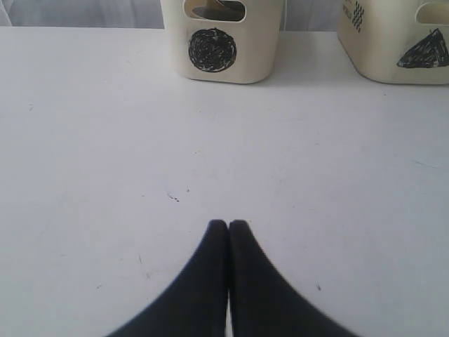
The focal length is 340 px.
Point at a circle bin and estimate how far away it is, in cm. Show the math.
Pixel: (223, 41)
Endpoints: (169, 41), (276, 41)
Apparent span = 276 - 169 = 107 px
Physical span ≈ 14.8 cm
Depth = focal length × physical span / apparent span = 340 × 14.8 / 107 = 47.0 cm
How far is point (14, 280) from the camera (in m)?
0.259
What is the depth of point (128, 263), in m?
0.271
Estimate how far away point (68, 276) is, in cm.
26.2
